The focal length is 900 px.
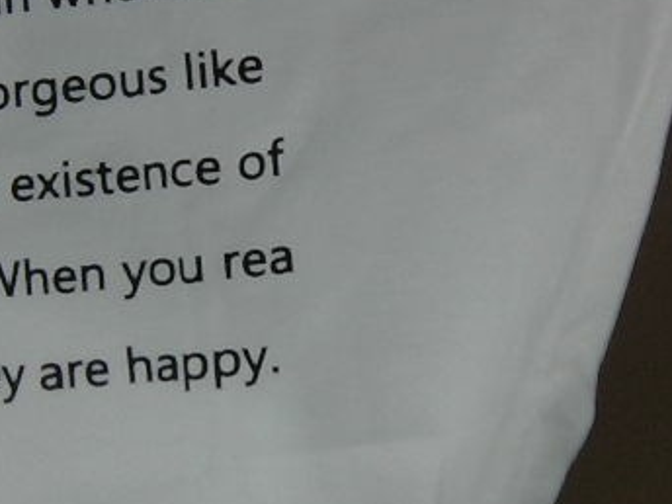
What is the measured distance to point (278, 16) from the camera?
0.196m

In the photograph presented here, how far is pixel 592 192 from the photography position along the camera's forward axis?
0.599 feet

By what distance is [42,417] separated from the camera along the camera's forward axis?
0.206m

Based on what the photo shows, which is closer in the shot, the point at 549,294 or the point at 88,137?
the point at 549,294

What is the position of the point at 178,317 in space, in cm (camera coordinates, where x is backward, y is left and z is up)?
(-20.1, 3.5, -1.4)

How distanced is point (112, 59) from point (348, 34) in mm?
53

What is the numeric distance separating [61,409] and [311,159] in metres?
0.079

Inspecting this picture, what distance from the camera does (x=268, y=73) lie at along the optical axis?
196 mm

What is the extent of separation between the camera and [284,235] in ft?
0.645

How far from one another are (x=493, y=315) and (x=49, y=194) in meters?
0.102

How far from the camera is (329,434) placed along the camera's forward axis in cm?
19.6

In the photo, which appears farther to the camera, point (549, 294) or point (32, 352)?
point (32, 352)

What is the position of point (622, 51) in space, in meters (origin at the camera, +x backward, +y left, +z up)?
(-0.184, -0.059, 0.042)

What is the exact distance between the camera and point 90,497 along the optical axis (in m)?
0.205

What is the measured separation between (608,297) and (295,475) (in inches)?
3.00

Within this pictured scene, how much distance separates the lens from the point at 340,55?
194 millimetres

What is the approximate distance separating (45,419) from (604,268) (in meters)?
0.126

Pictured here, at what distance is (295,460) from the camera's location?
0.647 ft

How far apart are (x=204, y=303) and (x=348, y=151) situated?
0.151ft

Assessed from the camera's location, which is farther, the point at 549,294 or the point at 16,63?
the point at 16,63

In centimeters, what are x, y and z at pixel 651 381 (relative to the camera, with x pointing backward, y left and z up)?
(-19.2, -6.7, -2.8)
